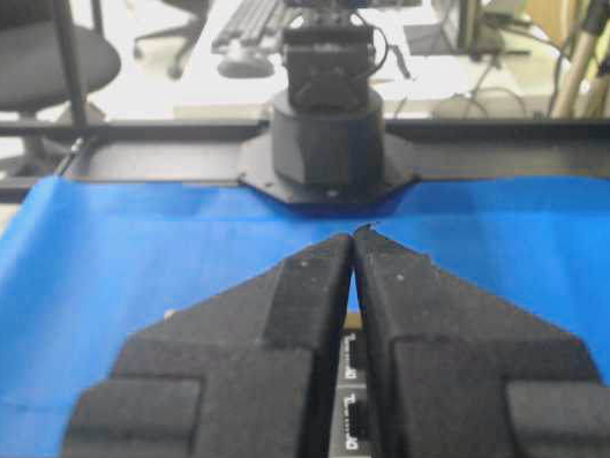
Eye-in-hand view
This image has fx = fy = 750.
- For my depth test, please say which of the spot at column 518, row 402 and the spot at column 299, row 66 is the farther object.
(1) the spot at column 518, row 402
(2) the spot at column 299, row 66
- 2
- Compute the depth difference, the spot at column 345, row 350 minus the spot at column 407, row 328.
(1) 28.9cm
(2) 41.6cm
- 2
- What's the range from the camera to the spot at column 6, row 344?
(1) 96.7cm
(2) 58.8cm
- 2
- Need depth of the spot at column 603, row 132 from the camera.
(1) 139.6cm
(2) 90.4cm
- 2
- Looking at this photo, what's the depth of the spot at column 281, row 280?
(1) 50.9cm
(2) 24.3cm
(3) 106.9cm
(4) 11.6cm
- 4
